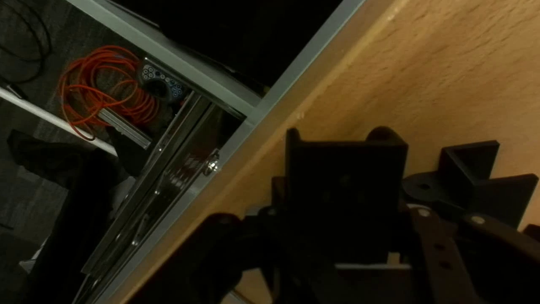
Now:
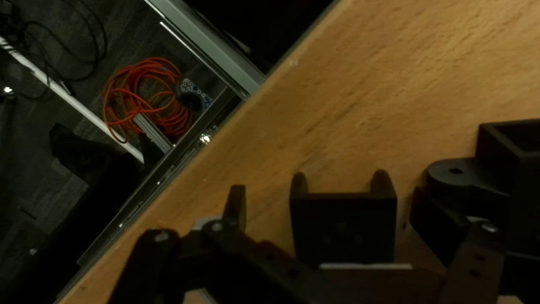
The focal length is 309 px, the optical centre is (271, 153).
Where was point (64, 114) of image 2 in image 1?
[19, 119]
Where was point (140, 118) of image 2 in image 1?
[105, 112]
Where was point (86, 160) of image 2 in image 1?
[55, 163]
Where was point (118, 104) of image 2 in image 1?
[76, 100]
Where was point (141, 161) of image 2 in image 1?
[114, 154]
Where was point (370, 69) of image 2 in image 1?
[365, 114]
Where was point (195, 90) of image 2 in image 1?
[157, 76]
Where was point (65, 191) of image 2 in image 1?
[39, 197]
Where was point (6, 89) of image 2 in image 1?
out of view
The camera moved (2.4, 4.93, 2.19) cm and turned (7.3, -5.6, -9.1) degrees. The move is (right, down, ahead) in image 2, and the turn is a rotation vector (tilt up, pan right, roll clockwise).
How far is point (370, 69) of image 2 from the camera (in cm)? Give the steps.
In image 1: (365, 114)
Lens distortion: small
With the camera's turn undone = (365, 114) rotated by (-7.3, 5.6, 9.1) degrees = (401, 171)
Shift in y = 171 - 69 = 102 px
Pixels from centre = 171 - 153 = 18 px
Depth = (focal length × move down - pixels from centre × move ahead) / shift = (309 × 4.93 - 18 × 2.19) / 102 = (1523.37 - 39.42) / 102 = 1483.95 / 102 = 14.5 cm
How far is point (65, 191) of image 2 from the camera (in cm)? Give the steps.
In image 1: (39, 197)
Lens distortion: small
With the camera's turn undone = (39, 197) rotated by (-7.3, 5.6, 9.1) degrees = (73, 200)
Shift in y = 200 - 191 = 9 px, too small to triangulate
Estimated depth ≈ 154.5 cm
